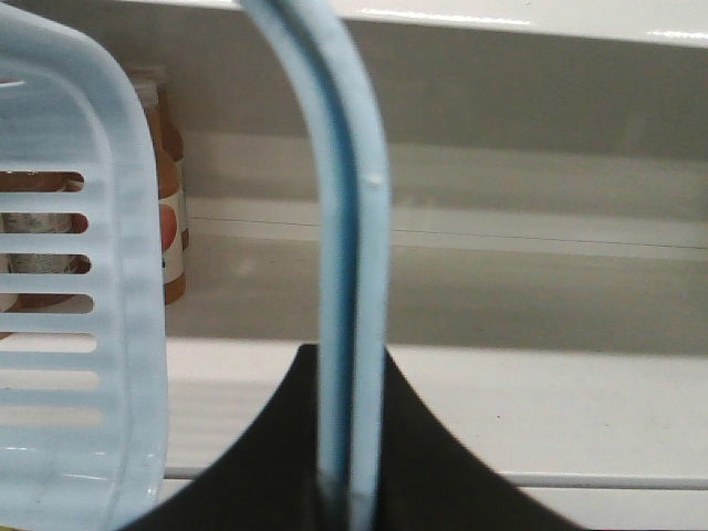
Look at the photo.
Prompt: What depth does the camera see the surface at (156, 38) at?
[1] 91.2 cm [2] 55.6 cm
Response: 2

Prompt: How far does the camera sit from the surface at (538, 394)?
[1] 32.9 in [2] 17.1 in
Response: 2

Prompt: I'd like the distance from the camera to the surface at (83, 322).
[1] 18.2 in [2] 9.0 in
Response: 2

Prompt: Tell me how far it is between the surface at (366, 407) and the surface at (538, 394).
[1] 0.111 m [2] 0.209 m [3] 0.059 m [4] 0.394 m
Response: 4

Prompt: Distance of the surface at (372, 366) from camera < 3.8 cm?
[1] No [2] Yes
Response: 1

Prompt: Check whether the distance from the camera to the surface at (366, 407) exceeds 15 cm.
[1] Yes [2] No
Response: 2

